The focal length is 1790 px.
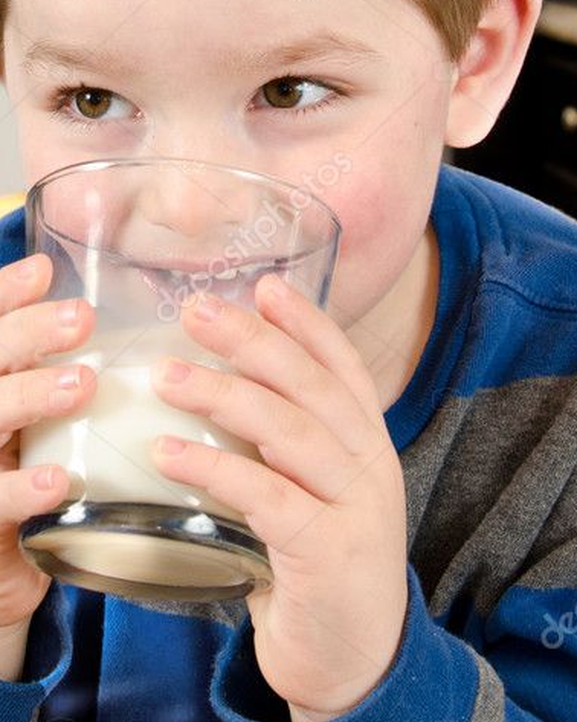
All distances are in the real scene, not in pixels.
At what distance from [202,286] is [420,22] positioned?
0.78ft

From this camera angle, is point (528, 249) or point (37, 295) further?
point (528, 249)

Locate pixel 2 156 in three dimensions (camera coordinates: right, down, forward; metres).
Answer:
(-0.71, -0.51, 4.39)

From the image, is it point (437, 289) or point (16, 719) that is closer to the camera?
point (16, 719)

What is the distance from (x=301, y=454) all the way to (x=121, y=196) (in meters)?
0.10

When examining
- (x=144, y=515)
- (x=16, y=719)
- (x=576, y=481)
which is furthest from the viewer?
(x=576, y=481)

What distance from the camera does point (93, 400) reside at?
0.60m

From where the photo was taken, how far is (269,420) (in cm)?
58

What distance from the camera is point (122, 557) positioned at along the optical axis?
1.98 feet

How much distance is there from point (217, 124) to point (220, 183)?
0.12 metres

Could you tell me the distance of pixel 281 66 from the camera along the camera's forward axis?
0.70 m

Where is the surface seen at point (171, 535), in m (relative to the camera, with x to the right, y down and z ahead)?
(-0.04, 0.06, 0.59)

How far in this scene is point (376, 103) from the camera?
2.45ft

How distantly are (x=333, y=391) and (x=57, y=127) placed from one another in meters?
0.22

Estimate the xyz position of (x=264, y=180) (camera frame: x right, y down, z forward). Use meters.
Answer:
(-0.01, -0.06, 0.59)

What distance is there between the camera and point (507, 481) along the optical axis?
0.87 m

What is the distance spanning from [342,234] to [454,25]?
0.12 m

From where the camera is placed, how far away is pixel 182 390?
0.57 meters

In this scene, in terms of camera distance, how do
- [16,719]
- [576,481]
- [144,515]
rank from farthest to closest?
[576,481], [16,719], [144,515]

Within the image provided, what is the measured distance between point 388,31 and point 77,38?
13 cm

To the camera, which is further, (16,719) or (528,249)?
(528,249)

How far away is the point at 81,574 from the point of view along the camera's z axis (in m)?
0.62

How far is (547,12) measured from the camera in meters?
3.43
